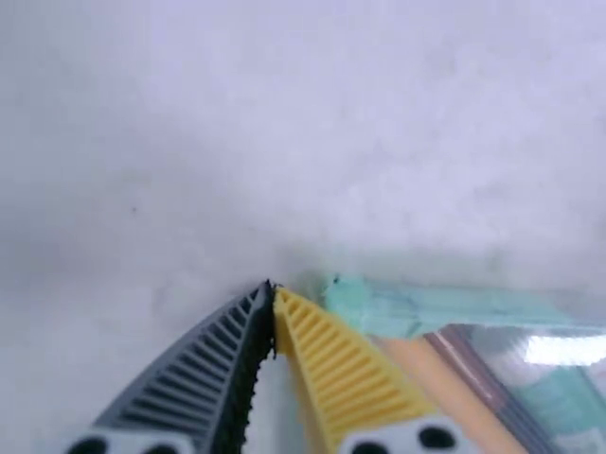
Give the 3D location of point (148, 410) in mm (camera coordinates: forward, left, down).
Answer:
(85, 30, 36)

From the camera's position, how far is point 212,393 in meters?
0.089

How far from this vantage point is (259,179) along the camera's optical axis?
131 mm

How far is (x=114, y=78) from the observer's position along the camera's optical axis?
0.119 meters

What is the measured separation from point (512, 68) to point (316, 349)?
96 mm

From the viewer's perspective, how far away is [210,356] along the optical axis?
99mm

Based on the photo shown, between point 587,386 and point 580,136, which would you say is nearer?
point 580,136

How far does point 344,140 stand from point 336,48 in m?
0.025

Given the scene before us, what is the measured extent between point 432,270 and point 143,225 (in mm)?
95

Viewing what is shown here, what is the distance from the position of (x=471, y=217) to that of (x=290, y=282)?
6.2 centimetres

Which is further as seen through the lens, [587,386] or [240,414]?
[587,386]

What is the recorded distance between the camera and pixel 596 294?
0.489 feet

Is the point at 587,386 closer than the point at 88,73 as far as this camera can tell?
No

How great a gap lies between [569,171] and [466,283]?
0.047 meters

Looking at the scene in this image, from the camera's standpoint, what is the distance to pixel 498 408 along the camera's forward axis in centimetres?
15.5

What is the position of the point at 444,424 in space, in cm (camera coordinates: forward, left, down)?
(8.0, -2.6, 3.6)

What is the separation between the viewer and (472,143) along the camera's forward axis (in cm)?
13.0

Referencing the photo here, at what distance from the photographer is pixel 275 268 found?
0.141 metres

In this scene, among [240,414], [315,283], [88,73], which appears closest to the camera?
[240,414]

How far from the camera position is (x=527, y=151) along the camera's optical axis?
131 mm

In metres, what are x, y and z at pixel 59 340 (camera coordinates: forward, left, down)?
(0.146, 0.082, 0.038)

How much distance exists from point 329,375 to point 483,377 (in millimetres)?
82

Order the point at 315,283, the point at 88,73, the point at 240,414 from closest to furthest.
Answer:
1. the point at 240,414
2. the point at 88,73
3. the point at 315,283
